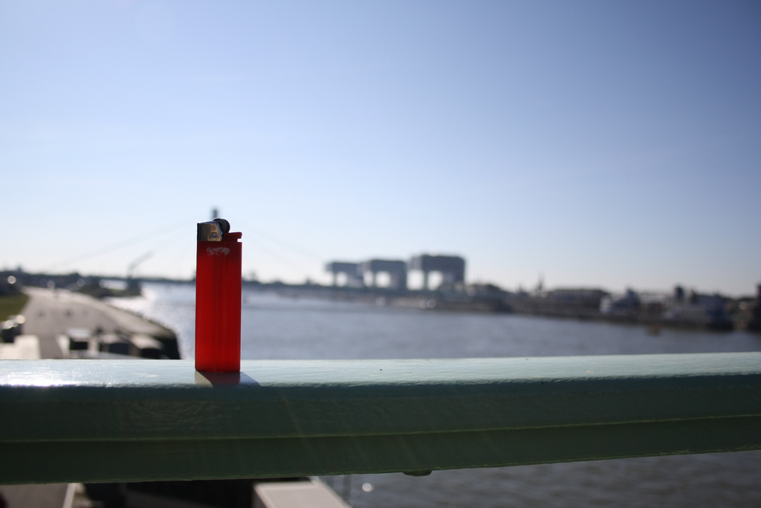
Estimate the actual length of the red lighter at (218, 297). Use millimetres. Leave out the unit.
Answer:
80
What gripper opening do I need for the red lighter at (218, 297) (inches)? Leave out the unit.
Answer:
0.9
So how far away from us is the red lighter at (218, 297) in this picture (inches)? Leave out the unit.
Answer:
19.2
